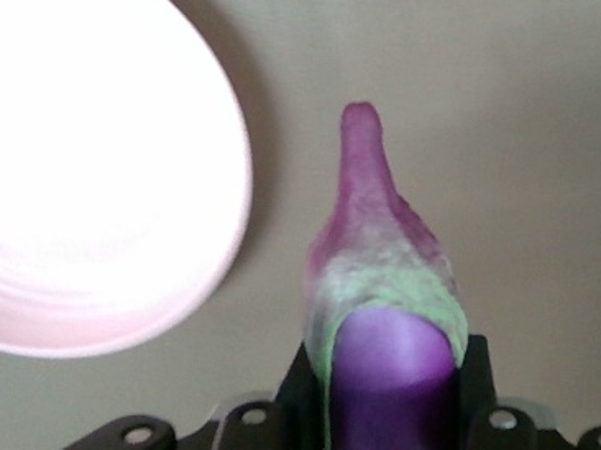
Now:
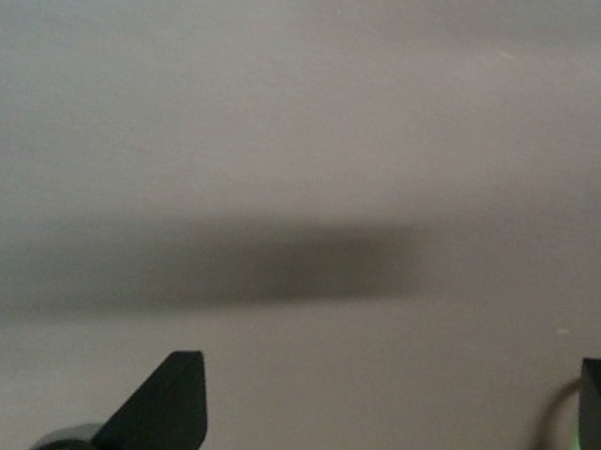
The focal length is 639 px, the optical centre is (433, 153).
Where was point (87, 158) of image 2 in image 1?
[564, 162]
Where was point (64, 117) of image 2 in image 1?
[551, 138]
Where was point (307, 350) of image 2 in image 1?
out of view
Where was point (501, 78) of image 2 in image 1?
out of view
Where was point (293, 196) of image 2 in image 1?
out of view
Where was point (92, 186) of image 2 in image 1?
[567, 179]
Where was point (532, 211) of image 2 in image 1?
out of view
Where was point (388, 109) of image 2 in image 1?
out of view
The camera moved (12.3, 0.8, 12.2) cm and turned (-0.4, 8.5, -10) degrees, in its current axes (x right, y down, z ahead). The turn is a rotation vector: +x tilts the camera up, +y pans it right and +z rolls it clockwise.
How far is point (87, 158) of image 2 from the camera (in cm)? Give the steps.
Same point in image 1: (564, 162)
Lens distortion: small
Corrected for the turn = (564, 162) rotated by (0.4, -8.5, 10) degrees = (465, 171)
Disparity in x = 465 - 87 = 378 px
Pixels from centre = 465 - 433 = 32 px
Depth = (focal length · move right - pixels from centre · move ahead) / disparity = (639 · 12.3 - 32 · 12.2) / 378 = (7859.7 - 390.4) / 378 = 7469.3 / 378 = 19.8 cm
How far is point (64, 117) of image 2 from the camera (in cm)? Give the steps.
Same point in image 1: (551, 138)
Lens distortion: small
Corrected for the turn = (551, 138) rotated by (0.4, -8.5, 10) degrees = (457, 146)
Disparity in x = 457 - 64 = 393 px
Pixels from centre = 457 - 433 = 24 px
Depth = (focal length · move right - pixels from centre · move ahead) / disparity = (639 · 12.3 - 24 · 12.2) / 393 = (7859.7 - 292.8) / 393 = 7566.9 / 393 = 19.3 cm
